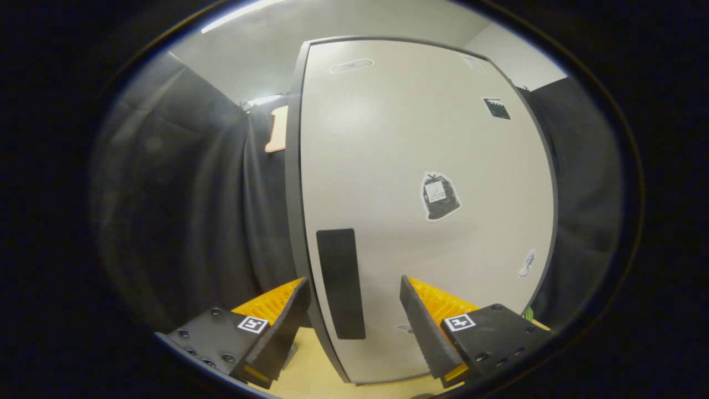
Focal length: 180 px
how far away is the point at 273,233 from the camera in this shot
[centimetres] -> 74.6
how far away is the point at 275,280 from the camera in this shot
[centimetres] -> 73.0
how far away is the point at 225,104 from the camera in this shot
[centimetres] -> 58.1
